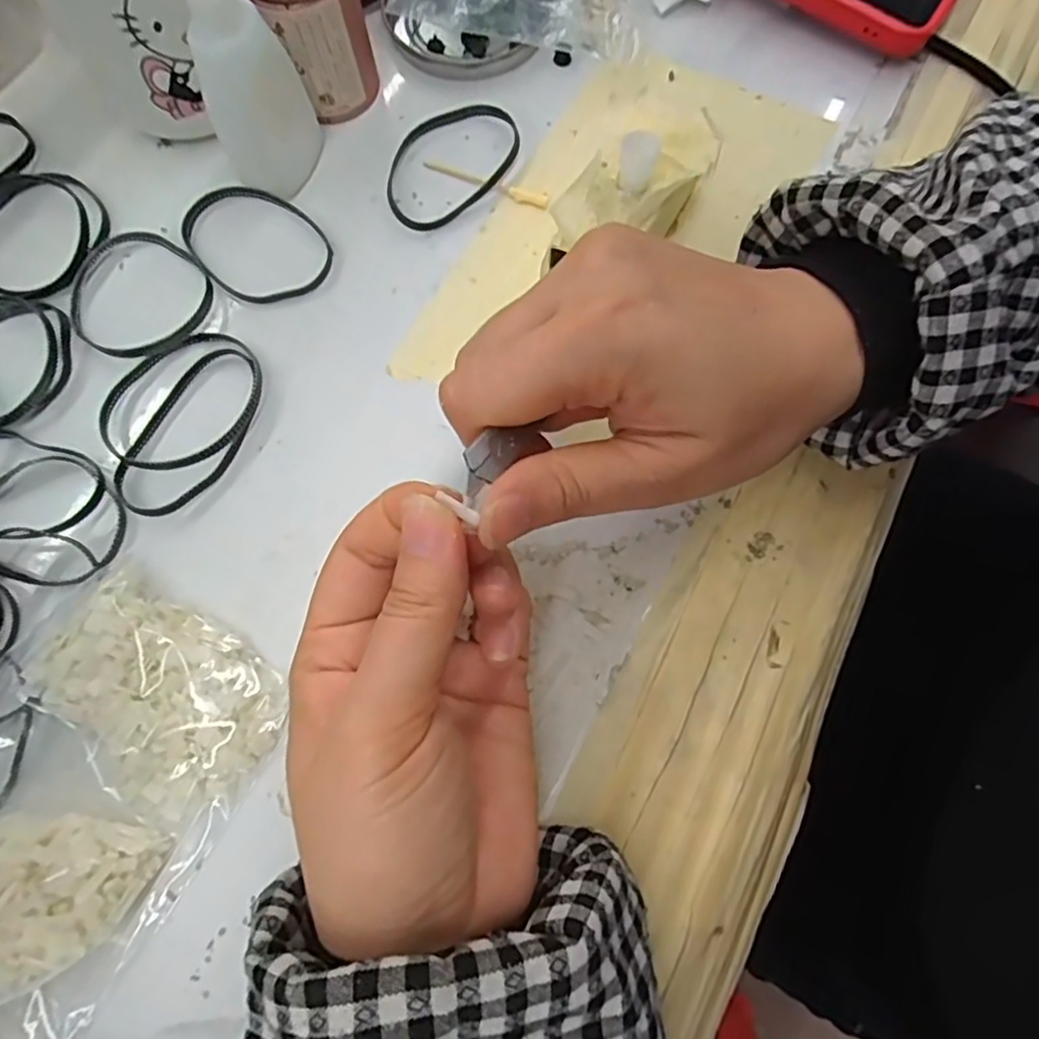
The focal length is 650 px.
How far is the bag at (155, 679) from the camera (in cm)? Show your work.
Edges: (69, 613), (251, 773)
Actual size ≈ 8.3 cm
Size in the image = √((251 − 69)² + (773 − 613)²) = 242 px
Depth = focal length × actual size / size in the image = 650 × 8.3 / 242 = 22.3 cm
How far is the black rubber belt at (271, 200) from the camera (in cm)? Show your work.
Edges: (184, 245), (332, 245)
Actual size ≈ 6.3 cm
Size in the image = 332 − 184 = 148 px
Depth = focal length × actual size / size in the image = 650 × 6.3 / 148 = 27.7 cm
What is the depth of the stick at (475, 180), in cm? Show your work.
Edges: (425, 167), (549, 204)
Actual size ≈ 5.7 cm
Size in the image = √((549 − 425)² + (204 − 167)²) = 129 px
Depth = focal length × actual size / size in the image = 650 × 5.7 / 129 = 28.7 cm
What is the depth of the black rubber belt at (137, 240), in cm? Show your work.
Edges: (70, 295), (213, 295)
Actual size ≈ 5.9 cm
Size in the image = 213 − 70 = 143 px
Depth = focal length × actual size / size in the image = 650 × 5.9 / 143 = 26.8 cm
